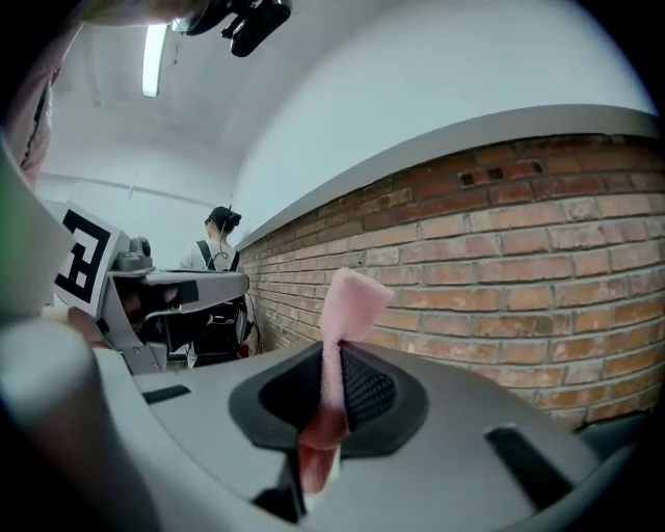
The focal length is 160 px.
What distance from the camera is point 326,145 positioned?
1.551 feet

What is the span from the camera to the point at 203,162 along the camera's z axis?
165.4 centimetres

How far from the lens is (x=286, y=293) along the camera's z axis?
804mm

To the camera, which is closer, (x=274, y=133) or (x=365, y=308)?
(x=365, y=308)

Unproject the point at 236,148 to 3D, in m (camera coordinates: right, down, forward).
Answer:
(-1.563, -1.824, 1.921)

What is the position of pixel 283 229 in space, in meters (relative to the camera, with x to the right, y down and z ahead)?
(-0.317, -0.206, 0.926)

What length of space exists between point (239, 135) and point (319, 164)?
2.36 m

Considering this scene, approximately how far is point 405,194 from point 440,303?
311mm

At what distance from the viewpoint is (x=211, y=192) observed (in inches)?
69.14

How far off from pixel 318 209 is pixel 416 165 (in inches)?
17.35

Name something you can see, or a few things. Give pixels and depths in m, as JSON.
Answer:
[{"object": "pink cloth", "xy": [348, 295], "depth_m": 0.116}]

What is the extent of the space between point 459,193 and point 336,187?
1.174ft

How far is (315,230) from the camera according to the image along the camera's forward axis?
691mm

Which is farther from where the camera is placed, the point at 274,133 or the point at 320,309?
the point at 274,133

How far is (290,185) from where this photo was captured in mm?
617

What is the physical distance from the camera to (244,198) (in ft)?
4.22

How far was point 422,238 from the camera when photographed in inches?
14.60

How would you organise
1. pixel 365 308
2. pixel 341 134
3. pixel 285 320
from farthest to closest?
pixel 285 320 > pixel 341 134 > pixel 365 308
